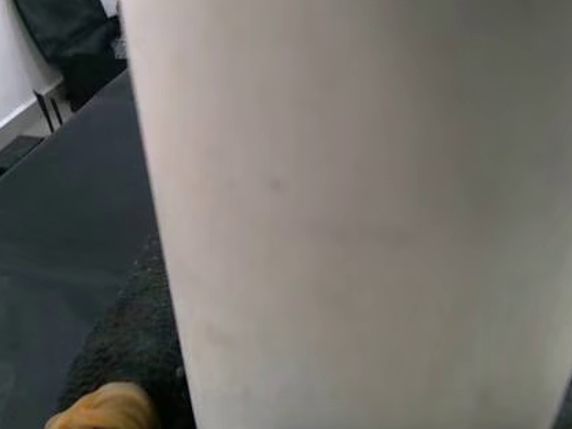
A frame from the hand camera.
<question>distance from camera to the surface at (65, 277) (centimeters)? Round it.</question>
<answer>29 centimeters.</answer>
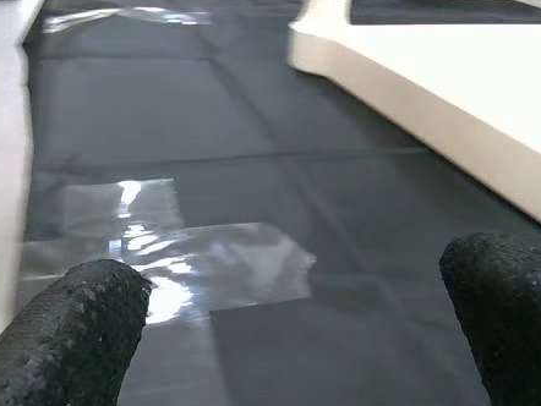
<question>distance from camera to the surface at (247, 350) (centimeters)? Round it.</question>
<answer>18 centimeters.</answer>
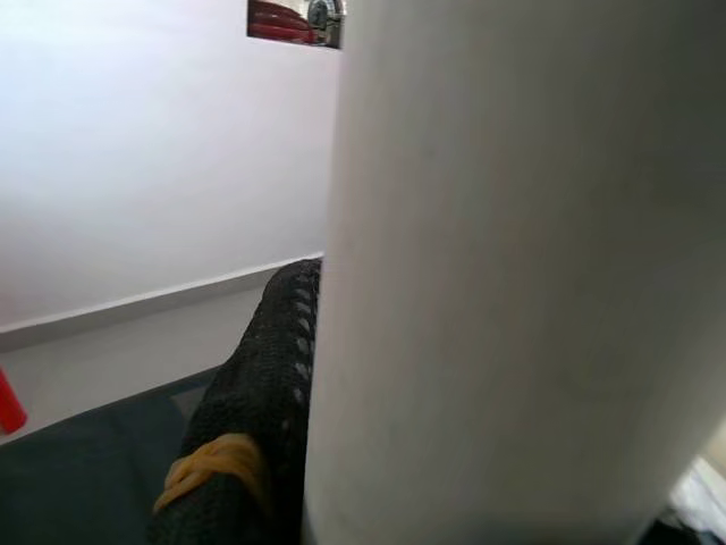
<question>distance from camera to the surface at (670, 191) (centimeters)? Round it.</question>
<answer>6 centimeters.</answer>
